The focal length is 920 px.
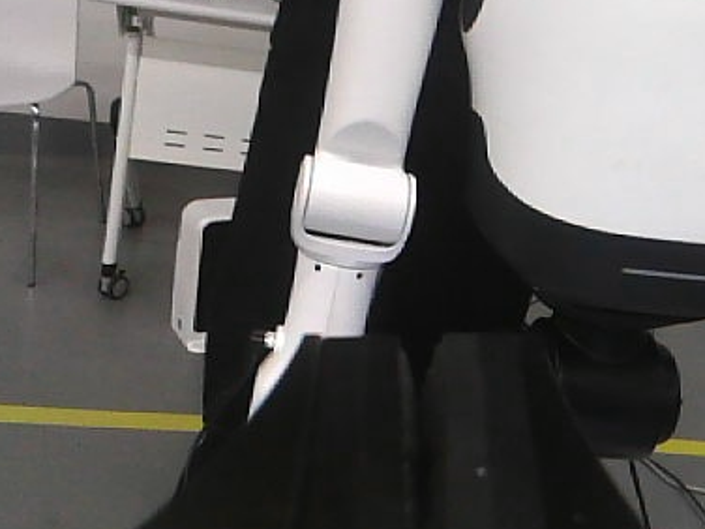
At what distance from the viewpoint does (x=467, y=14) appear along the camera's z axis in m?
0.725

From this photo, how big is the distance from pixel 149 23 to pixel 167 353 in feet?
2.630

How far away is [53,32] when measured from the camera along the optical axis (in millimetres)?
2517

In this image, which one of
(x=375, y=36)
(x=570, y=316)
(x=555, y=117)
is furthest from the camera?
(x=570, y=316)

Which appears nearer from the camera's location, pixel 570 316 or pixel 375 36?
pixel 375 36

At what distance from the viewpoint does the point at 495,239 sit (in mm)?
728

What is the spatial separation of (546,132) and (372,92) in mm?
145

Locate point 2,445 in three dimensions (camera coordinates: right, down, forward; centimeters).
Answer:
(-61.9, 31.5, 176.3)

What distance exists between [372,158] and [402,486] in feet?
2.179

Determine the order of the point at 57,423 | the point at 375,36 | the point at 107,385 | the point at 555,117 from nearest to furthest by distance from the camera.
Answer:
1. the point at 555,117
2. the point at 375,36
3. the point at 57,423
4. the point at 107,385

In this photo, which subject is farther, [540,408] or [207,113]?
[207,113]

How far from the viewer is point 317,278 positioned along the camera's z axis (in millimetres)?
770

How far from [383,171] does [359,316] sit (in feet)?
0.404

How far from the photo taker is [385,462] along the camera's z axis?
9.6 centimetres

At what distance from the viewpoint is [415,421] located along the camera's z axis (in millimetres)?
103

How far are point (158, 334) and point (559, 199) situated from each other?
5.348 feet

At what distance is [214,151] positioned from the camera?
7.797ft

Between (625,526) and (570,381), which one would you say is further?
(570,381)

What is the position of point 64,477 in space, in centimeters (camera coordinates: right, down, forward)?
(-49.0, 35.9, 169.6)

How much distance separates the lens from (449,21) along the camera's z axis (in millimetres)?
809

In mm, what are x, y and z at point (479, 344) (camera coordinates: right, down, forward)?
(16, 10, 119)

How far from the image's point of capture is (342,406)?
105 mm
